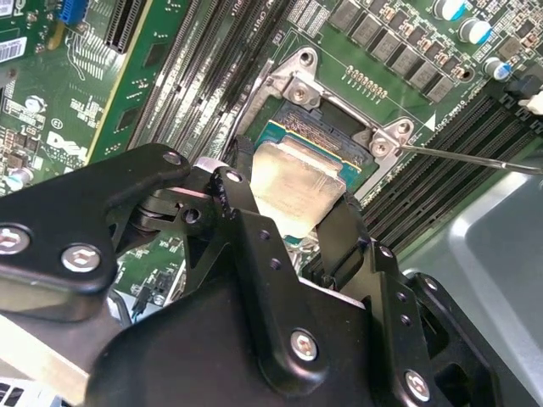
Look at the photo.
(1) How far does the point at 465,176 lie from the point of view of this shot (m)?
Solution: 0.169 m
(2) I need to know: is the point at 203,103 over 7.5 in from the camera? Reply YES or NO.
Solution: NO
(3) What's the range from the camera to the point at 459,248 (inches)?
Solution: 7.0 in
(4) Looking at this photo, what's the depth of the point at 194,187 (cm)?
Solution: 10.7 cm
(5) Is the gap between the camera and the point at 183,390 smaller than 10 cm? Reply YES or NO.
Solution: YES
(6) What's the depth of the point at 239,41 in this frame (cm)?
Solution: 13.5 cm
